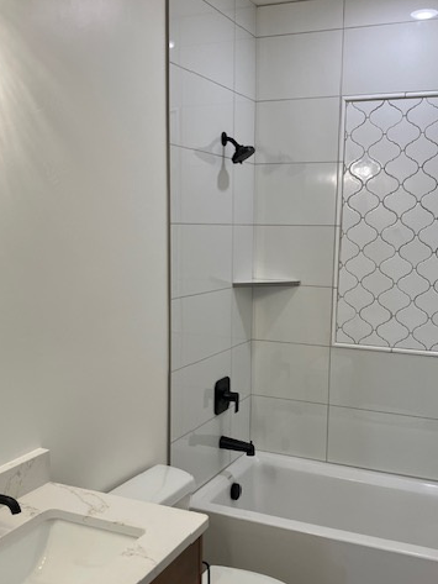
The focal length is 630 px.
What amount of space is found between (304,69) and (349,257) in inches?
34.9

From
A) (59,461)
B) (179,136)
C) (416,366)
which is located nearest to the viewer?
(59,461)

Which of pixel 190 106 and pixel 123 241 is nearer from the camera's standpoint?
pixel 123 241

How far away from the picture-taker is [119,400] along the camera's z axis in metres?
2.10

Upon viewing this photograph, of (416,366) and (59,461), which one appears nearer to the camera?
(59,461)

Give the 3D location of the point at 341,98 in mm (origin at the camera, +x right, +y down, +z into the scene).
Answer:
(553, -874, 2897)

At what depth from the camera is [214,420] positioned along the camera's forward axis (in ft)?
9.16

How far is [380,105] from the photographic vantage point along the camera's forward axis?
2826 mm

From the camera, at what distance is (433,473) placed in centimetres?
283

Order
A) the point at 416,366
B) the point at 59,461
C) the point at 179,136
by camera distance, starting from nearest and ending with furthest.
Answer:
the point at 59,461 < the point at 179,136 < the point at 416,366

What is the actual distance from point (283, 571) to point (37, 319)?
56.0 inches

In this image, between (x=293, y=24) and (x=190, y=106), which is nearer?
(x=190, y=106)

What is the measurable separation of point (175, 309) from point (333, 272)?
91 centimetres

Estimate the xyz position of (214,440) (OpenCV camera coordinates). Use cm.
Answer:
(-2, 66, 279)

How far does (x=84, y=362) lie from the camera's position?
192 centimetres

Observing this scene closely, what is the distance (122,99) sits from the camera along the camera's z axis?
207 cm

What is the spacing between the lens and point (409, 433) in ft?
9.42

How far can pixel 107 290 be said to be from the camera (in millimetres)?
2019

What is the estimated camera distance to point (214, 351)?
2.76 metres

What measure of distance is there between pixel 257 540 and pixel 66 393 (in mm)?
1078

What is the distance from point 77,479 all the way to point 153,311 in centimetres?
66

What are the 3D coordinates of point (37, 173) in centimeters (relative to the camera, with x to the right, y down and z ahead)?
(-48, -31, 171)

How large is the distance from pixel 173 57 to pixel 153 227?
0.63 m
